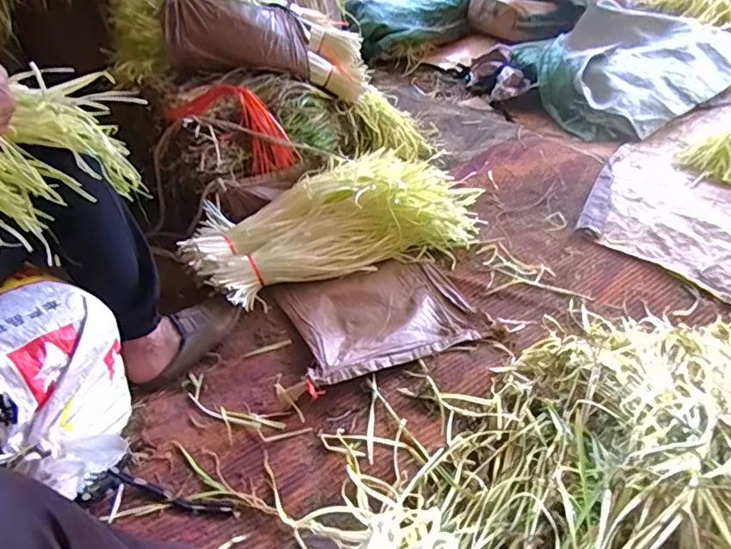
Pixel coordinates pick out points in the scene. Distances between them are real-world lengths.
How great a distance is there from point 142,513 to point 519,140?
131.4cm

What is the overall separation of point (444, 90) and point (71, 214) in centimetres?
153.3

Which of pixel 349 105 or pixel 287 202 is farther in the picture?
pixel 349 105

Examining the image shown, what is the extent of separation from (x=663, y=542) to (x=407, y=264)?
69.4 centimetres

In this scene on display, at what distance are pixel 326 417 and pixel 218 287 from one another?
35.0cm

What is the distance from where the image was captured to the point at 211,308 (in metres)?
1.028

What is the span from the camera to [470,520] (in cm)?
69.2

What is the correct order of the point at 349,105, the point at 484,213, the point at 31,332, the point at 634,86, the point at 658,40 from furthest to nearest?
the point at 658,40, the point at 634,86, the point at 349,105, the point at 484,213, the point at 31,332

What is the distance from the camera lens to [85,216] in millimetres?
816

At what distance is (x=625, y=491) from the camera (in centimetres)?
58.5

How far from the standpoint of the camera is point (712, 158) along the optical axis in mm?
1347

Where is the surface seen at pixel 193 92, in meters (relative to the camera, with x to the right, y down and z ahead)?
(-0.413, -0.438, 1.268)

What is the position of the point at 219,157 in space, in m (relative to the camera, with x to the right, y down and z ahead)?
(-0.323, -0.260, 1.166)

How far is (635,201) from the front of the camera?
1.239 meters

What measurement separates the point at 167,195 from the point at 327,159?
38.5cm

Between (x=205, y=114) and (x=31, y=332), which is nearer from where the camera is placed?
(x=31, y=332)

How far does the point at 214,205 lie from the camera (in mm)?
1208

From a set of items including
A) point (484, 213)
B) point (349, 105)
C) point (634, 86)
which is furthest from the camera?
point (634, 86)

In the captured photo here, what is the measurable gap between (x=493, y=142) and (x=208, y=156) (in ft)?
2.715

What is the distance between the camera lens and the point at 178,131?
3.758 ft

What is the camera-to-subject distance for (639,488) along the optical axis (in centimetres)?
58.2

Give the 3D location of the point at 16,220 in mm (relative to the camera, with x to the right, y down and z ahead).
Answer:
(-466, -72, 703)
